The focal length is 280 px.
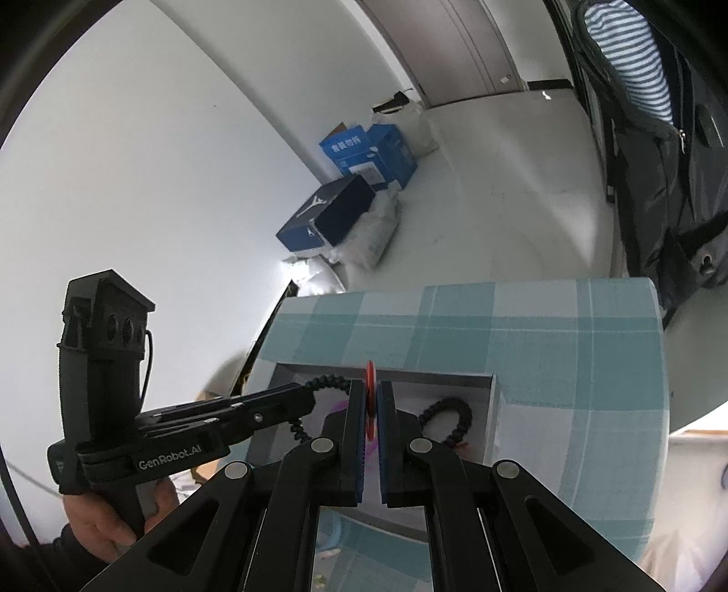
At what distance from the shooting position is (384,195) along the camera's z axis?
1.068 metres

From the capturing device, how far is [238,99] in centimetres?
79.4

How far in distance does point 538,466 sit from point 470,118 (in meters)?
1.904

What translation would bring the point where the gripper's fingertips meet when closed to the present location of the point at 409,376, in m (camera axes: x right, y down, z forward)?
(0.022, 0.001, 0.043)

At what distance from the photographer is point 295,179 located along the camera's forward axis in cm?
109.7

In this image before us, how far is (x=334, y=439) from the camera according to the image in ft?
0.283

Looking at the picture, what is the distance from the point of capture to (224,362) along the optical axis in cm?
95.4

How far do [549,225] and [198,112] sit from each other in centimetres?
130.2

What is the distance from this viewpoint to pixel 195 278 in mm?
843

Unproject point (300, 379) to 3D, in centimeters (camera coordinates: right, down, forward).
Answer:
(-6.6, 5.9, 25.0)

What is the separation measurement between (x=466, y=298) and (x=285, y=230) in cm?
92.6

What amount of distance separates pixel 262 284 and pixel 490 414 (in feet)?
3.489

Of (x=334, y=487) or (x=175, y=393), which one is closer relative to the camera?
(x=334, y=487)

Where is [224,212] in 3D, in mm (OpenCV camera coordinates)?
(-547, -382, 886)

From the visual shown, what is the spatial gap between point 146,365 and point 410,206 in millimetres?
1194

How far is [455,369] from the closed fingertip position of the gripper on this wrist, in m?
0.108

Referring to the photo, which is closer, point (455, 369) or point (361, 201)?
point (455, 369)

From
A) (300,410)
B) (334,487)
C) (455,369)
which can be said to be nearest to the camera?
(334,487)

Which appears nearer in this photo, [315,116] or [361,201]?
[361,201]

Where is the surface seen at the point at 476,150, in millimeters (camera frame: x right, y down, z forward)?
(510, -812, 1139)

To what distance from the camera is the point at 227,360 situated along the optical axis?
3.165 feet

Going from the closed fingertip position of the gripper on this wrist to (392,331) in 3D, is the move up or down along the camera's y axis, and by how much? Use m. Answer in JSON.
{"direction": "up", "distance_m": 0.022}

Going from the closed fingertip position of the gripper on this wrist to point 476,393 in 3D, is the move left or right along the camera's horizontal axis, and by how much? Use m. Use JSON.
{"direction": "right", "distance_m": 0.066}

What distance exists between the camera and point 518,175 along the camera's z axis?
2.979ft

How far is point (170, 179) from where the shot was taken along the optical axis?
70.0cm

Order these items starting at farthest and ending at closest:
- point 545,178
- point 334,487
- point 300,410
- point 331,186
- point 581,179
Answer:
point 331,186 → point 545,178 → point 581,179 → point 300,410 → point 334,487

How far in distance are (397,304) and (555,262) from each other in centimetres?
62.7
